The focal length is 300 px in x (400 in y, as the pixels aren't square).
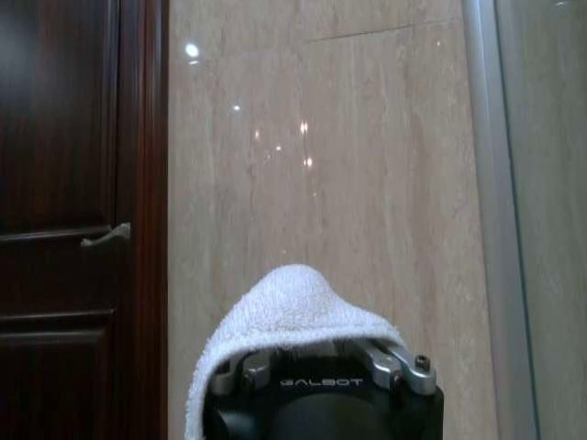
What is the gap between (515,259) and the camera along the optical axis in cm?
39.2

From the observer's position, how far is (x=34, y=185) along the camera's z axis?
69.1 centimetres

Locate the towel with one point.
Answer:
(289, 307)

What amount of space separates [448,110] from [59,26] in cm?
87.6

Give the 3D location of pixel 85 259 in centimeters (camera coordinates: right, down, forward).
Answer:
(-46.5, 5.3, 65.5)

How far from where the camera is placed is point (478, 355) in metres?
0.422

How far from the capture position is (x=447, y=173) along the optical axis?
1.479 feet

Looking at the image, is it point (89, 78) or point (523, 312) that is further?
point (89, 78)

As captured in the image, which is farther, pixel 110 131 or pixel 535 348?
pixel 110 131

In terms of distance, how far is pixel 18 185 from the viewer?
2.288ft

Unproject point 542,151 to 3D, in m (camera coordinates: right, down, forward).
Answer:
(0.336, -0.078, 0.406)

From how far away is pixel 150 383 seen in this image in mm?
489

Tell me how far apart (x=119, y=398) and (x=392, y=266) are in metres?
0.582

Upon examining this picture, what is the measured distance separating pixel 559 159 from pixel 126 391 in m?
0.812

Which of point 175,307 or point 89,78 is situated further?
point 89,78

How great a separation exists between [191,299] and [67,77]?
54.5 cm

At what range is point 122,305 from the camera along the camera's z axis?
2.070 ft

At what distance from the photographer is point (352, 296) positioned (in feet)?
1.510
